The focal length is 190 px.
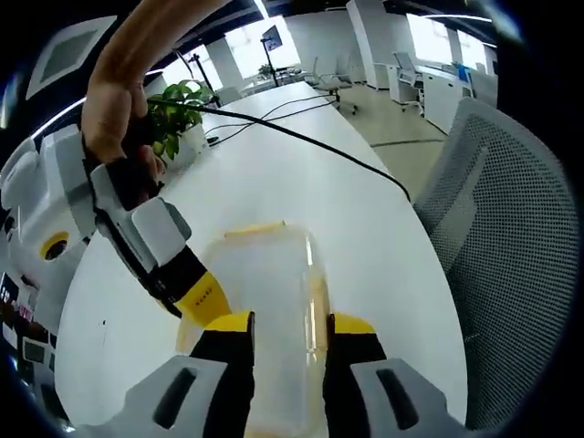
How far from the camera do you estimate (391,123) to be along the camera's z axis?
6.828ft

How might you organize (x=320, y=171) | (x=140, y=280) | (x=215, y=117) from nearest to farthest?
(x=140, y=280), (x=320, y=171), (x=215, y=117)

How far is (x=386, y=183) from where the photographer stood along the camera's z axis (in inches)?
10.66

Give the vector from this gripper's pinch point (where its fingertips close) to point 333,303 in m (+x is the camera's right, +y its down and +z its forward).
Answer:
(0.048, 0.028, 0.056)

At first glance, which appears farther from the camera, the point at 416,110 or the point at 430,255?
the point at 416,110

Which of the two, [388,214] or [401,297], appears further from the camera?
[388,214]

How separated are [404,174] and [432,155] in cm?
56.6

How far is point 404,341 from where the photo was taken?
0.13 metres

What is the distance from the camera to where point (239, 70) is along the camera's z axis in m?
3.75

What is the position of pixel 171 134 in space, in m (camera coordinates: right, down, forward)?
(-0.377, -0.292, 0.486)

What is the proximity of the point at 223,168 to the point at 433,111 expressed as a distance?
2.87 metres

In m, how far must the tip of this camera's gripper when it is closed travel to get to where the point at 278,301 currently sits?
0.08

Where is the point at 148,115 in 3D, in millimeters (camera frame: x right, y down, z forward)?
(-104, -82, 97)

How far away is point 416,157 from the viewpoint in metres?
1.53

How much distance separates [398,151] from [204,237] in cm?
201.4

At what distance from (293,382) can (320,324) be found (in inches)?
2.58

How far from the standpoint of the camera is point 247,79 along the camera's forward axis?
395.0 cm

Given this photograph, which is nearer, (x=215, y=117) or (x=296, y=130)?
(x=296, y=130)

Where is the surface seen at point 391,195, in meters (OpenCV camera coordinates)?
(0.150, -0.044, 0.252)

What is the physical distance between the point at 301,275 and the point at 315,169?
207 millimetres

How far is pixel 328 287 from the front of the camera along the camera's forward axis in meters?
0.19

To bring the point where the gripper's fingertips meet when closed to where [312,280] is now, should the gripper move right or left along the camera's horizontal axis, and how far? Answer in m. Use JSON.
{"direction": "right", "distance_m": 0.029}

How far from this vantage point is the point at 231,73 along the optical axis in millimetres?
3781

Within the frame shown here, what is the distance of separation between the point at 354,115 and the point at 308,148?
8.993ft

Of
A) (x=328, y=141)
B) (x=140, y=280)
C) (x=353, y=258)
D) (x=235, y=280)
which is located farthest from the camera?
(x=328, y=141)

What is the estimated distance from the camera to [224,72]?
3745mm

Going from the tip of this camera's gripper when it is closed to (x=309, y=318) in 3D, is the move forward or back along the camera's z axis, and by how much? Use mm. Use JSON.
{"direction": "forward", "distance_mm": 52}
